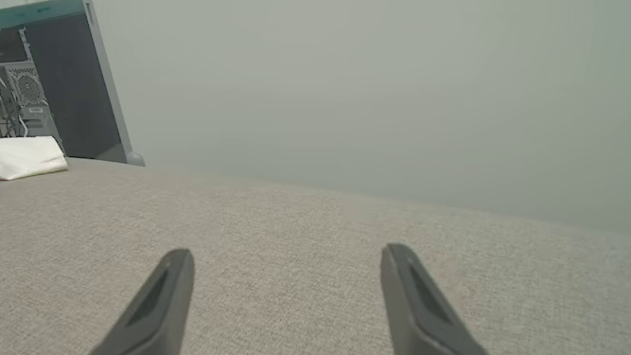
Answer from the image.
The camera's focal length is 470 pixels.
(1) I'd like the distance from the camera to the point at (181, 150). A rough figure will do. Spell it out.
Solution: seventy-eight centimetres
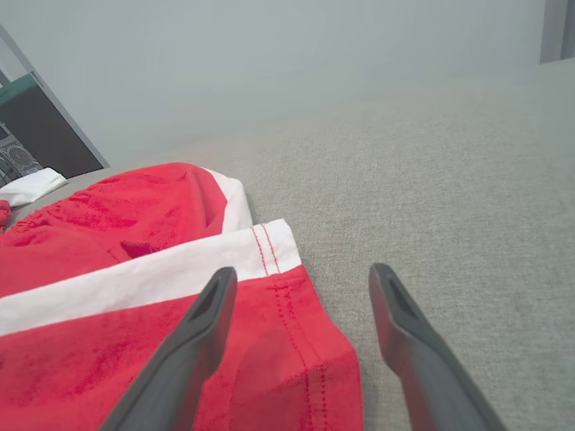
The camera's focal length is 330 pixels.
(2) I'd like the distance from the camera to the point at (215, 321). A rough figure will do. Spell it out.
Solution: eight centimetres
